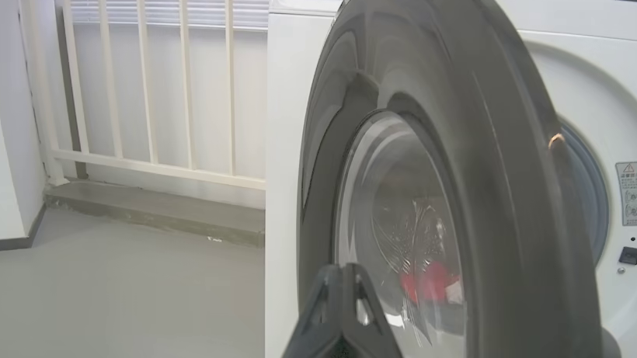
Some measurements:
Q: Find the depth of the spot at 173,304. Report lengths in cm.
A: Close to 109 cm.
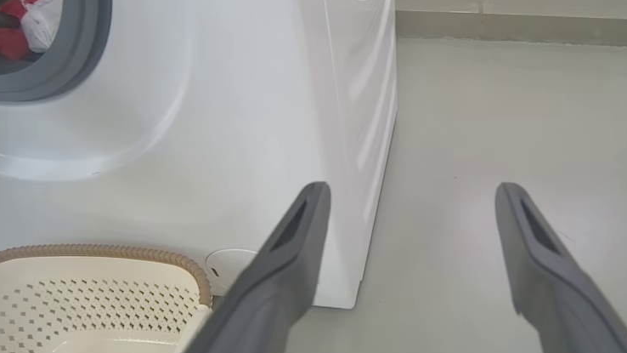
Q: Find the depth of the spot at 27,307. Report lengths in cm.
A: Close to 53 cm.
